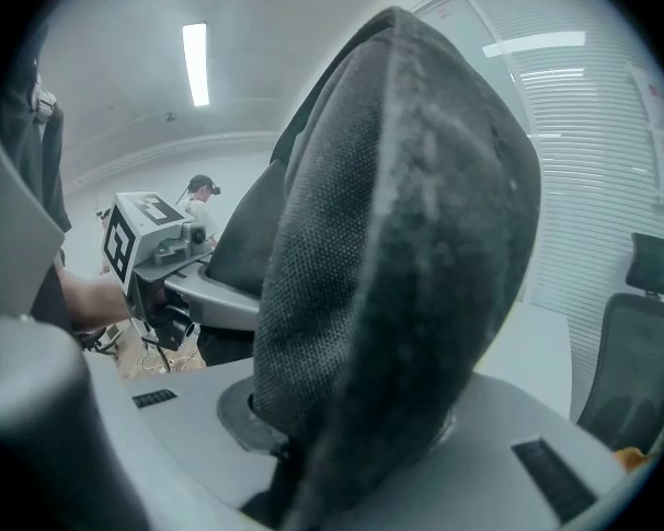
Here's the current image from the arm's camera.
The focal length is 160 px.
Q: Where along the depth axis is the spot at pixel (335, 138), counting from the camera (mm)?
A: 62 mm
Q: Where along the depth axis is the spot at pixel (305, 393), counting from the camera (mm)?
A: 68 mm
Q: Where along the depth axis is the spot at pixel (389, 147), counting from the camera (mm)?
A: 63 mm
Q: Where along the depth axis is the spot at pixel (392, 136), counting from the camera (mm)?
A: 61 mm
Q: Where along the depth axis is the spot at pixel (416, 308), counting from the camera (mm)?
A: 66 mm
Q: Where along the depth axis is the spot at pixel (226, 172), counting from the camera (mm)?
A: 2388 mm
